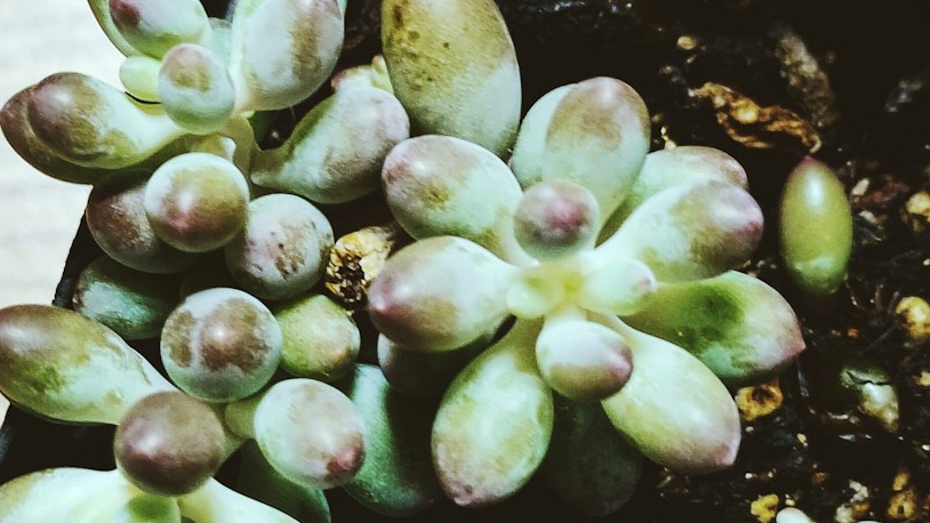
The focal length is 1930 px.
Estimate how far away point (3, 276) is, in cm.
20.0
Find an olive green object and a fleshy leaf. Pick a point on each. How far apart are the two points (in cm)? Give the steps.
Olive green object: pixel (816, 227), depth ≈ 15.3 cm
Fleshy leaf: pixel (450, 54), depth ≈ 14.0 cm
Gap in the image plane ≈ 3.2 cm
Depth gap = 15.3 − 14.0 = 1.3 cm
Straight-line distance = √(gap in the image plane² + depth gap²) = √(3.2² + 1.3²) = 3.5 cm
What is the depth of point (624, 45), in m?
0.16
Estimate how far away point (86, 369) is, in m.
0.14
